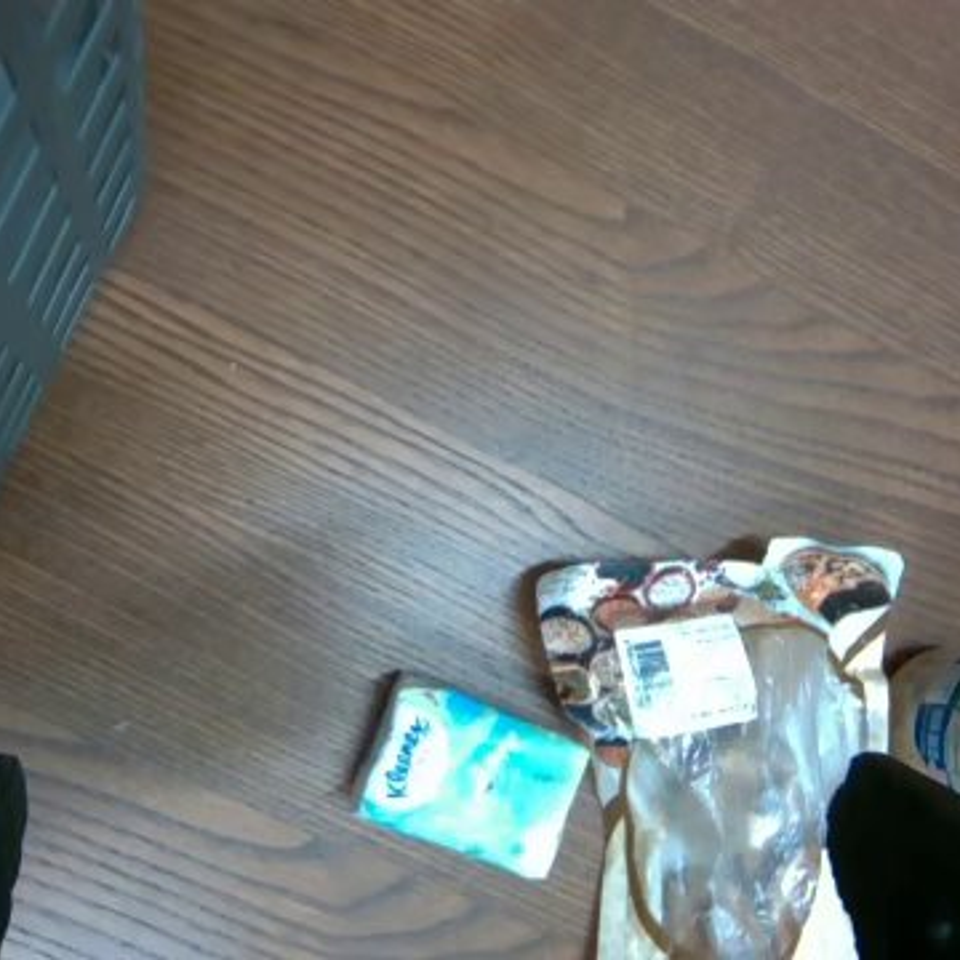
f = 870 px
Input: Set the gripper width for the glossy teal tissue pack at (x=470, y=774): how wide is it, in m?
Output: 0.051 m
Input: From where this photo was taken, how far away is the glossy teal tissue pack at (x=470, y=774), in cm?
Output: 30.9 cm
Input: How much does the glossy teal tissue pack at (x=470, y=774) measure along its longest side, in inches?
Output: 3.0 in
